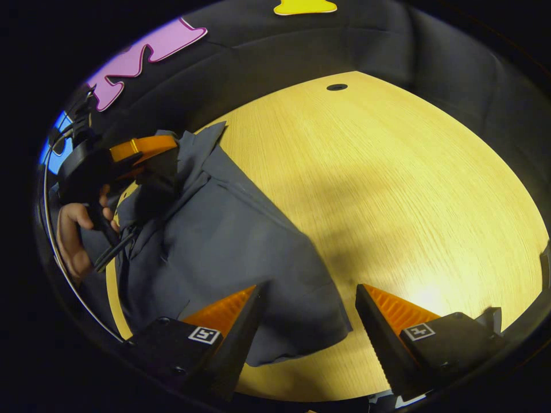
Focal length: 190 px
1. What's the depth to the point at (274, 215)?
22.3 cm
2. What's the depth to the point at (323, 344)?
11.9 cm
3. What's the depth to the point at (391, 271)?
14.0 cm
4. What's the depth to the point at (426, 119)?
20.5 cm
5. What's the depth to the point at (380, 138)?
22.5 cm
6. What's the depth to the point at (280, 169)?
27.3 cm
